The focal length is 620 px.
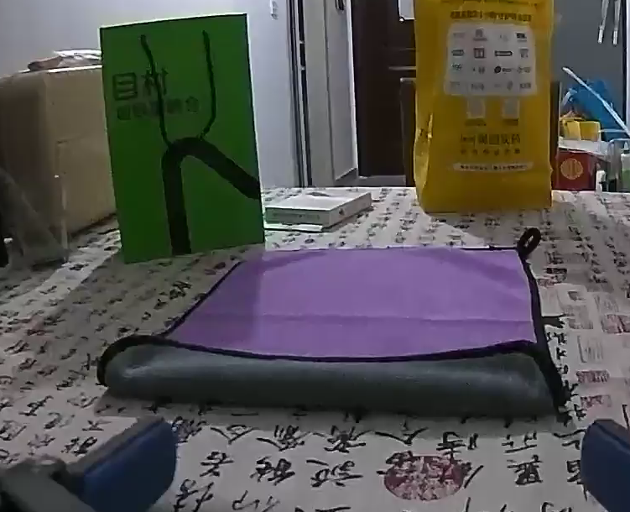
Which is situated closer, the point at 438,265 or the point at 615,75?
the point at 438,265

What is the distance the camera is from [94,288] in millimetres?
619

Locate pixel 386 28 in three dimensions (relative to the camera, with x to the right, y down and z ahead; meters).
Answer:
(0.556, -1.883, 4.889)

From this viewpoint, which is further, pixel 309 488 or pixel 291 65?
pixel 291 65

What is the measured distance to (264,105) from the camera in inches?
138.53

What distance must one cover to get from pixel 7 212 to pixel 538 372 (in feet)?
2.155

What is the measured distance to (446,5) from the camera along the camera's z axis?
0.736 m

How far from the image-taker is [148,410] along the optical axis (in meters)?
0.378

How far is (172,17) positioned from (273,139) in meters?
0.976

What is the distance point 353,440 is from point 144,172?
45.4 centimetres

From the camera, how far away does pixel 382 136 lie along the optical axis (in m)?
5.095

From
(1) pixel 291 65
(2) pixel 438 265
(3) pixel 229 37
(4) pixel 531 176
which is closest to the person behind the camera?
(2) pixel 438 265

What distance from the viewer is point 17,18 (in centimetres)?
329.5

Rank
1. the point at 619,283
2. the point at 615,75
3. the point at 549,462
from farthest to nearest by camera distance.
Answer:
1. the point at 615,75
2. the point at 619,283
3. the point at 549,462

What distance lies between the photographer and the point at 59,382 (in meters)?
0.419

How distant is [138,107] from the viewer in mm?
663

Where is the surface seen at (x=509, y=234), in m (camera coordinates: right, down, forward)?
(0.227, -0.026, 0.705)

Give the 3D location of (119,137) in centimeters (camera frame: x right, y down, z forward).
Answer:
(-22.0, -13.2, 66.6)

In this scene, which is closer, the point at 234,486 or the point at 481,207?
the point at 234,486

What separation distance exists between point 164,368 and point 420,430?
16.8cm

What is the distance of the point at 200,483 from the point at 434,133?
1.968 ft

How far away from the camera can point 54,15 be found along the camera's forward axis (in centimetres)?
323.1

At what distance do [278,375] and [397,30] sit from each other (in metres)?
4.933
